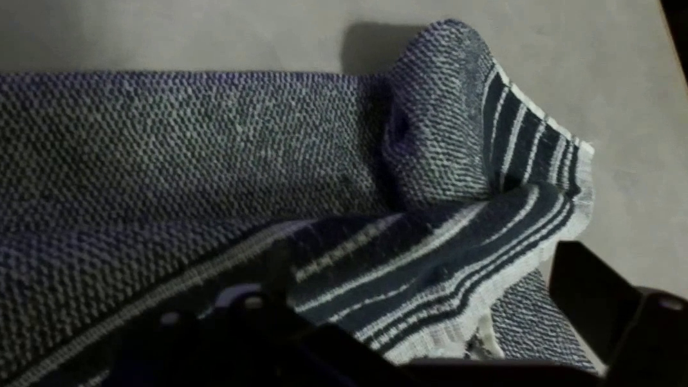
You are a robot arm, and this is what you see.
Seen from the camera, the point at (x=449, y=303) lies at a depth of 224 millimetres.
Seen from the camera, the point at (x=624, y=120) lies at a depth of 419 millimetres.
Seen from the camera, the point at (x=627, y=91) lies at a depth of 430 millimetres.
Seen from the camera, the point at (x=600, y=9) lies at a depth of 436 millimetres.
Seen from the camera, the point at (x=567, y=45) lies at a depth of 400 millimetres.
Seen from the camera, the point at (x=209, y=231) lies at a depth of 174 millimetres.
